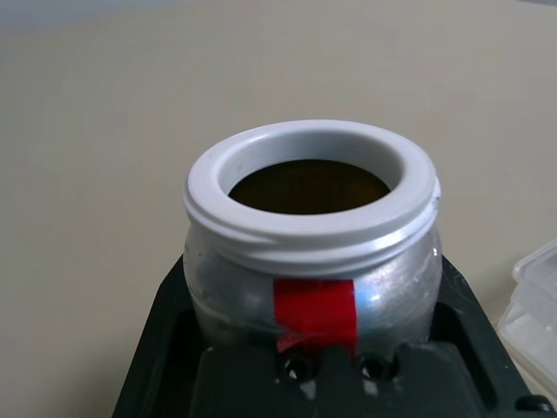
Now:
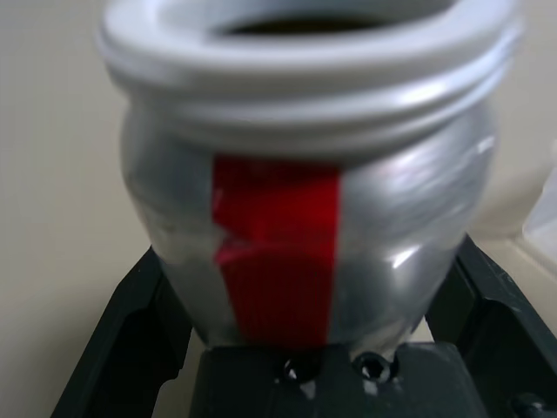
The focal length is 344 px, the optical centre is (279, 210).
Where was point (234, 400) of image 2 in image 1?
on the gripper
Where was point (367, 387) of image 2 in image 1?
on the gripper
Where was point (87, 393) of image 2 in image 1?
on the gripper
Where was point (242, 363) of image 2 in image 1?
on the gripper
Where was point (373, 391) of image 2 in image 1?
on the gripper
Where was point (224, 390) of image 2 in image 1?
on the gripper
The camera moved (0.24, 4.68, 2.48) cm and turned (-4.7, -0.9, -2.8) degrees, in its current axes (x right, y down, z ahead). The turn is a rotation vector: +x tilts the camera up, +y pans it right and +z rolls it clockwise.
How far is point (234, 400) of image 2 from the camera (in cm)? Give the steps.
In image 1: it moves with the camera, so can't triangulate
Estimated depth: about 5.5 cm
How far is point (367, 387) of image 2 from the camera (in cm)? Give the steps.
In image 1: it moves with the camera, so can't triangulate
Estimated depth: about 5.5 cm
